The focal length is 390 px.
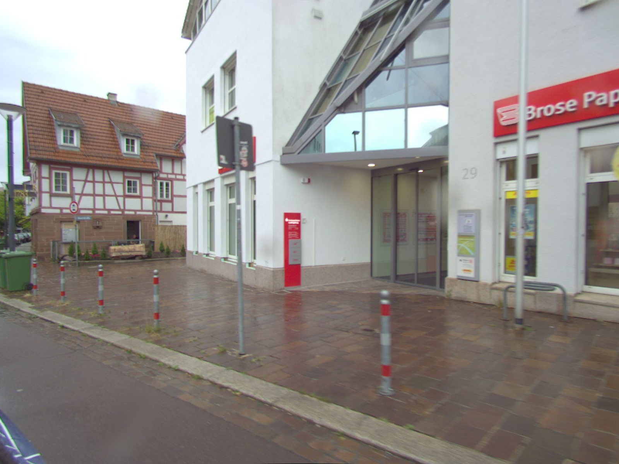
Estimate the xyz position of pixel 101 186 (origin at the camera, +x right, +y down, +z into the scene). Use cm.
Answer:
(-1261, -267, 2338)

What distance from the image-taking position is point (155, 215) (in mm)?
25684

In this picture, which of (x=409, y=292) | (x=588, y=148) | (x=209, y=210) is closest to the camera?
(x=588, y=148)

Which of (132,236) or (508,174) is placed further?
(132,236)

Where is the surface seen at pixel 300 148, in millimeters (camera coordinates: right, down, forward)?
(-214, -1968, 9320)

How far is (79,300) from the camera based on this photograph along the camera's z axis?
27.9ft

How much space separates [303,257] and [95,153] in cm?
1920

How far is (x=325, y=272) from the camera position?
10.1 meters

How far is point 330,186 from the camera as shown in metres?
10.2

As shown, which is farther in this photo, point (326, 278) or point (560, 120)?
point (326, 278)

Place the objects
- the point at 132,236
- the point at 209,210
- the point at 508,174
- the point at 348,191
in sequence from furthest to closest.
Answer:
the point at 132,236 → the point at 209,210 → the point at 348,191 → the point at 508,174

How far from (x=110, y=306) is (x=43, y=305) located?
55.7 ft

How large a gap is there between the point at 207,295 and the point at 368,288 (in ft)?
24.3

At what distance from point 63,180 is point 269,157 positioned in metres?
22.7

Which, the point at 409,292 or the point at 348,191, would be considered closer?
the point at 409,292

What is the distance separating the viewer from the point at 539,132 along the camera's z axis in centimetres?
672

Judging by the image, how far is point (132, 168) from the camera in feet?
79.3

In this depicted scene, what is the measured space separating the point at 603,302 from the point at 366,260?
5751mm

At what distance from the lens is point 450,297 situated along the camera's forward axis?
803cm

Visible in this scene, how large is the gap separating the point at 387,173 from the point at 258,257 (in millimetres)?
4205

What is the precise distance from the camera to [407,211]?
11.7 meters

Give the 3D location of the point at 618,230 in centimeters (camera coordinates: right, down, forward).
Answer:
(517, -2, 649)

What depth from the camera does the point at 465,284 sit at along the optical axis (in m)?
7.78
